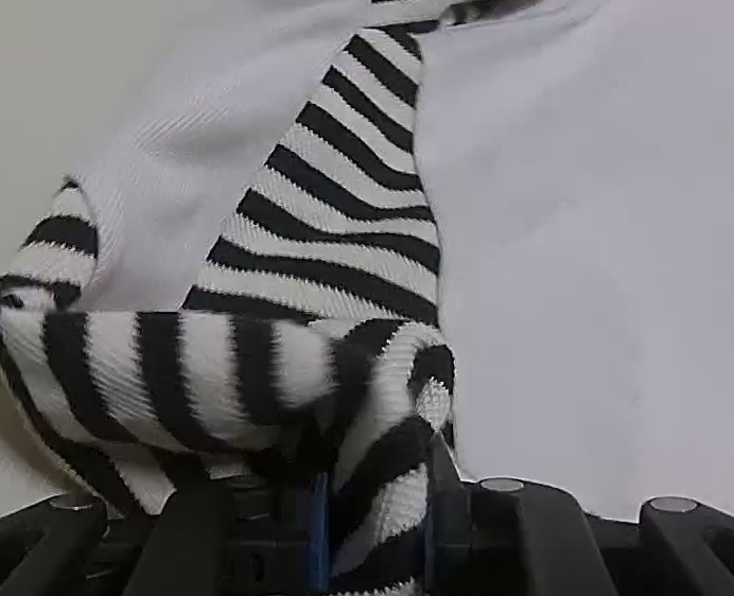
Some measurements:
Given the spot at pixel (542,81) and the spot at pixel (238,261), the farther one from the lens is the spot at pixel (542,81).
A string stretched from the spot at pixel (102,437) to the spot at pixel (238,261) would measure 6.4 centimeters.
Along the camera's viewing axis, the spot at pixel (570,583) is 7.6 centimeters out.
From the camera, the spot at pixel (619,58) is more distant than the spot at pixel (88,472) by 15.4 centimeters.
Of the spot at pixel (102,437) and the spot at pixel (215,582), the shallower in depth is the spot at pixel (215,582).
